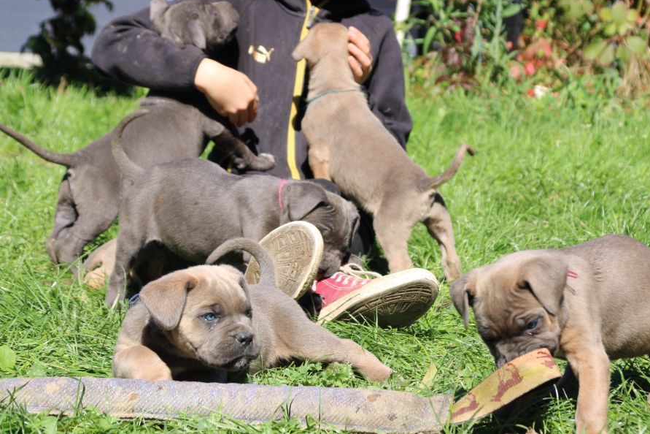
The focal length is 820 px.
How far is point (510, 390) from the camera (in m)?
2.76
